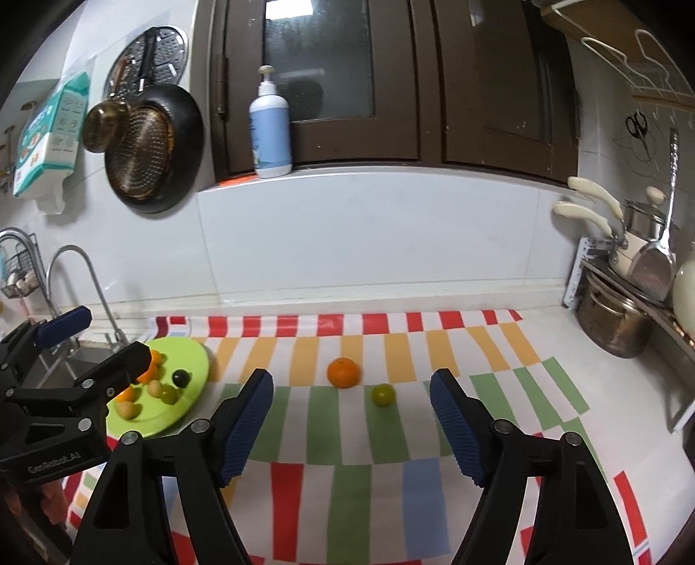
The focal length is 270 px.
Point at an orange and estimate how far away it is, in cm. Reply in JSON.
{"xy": [343, 373], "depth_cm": 32.7}
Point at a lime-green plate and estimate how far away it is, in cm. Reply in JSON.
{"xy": [186, 353], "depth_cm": 37.4}
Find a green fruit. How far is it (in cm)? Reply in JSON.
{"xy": [382, 393], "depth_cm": 30.2}
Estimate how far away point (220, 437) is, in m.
0.069
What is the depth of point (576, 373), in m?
0.300
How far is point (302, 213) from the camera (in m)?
0.390
